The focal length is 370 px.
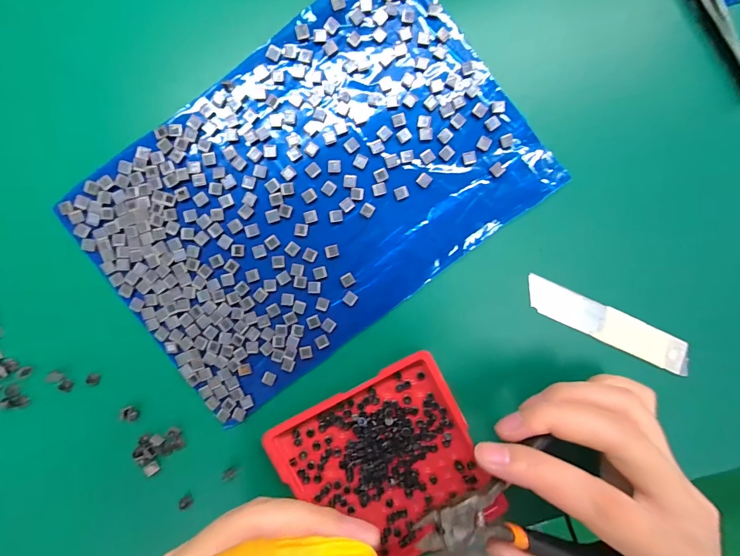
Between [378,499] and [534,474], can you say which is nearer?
[534,474]

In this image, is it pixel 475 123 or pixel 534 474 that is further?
pixel 475 123

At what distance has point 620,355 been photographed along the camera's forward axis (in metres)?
0.205

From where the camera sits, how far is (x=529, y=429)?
0.514 feet

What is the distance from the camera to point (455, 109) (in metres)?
0.196

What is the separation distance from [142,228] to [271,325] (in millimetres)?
84

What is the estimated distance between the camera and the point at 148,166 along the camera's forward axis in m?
0.193

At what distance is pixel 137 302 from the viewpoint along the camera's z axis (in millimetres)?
196

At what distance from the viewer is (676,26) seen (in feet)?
0.676

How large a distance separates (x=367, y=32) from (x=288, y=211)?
102mm

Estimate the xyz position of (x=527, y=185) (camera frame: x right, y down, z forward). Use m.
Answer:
(0.085, -0.050, 0.199)

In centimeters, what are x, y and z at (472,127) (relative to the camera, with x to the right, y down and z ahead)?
(5.5, -8.1, 19.8)

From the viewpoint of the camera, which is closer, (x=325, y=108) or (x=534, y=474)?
(x=534, y=474)

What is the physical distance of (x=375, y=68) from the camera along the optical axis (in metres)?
0.194

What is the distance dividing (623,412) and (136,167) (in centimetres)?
26.0

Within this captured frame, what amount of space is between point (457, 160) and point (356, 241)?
0.070 metres

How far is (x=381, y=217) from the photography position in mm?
198

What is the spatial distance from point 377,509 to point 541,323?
5.42 inches

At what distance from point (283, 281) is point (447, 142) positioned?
0.114m

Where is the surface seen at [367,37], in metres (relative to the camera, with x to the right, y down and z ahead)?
(-0.002, -0.125, 0.193)

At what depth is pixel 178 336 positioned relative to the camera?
198mm
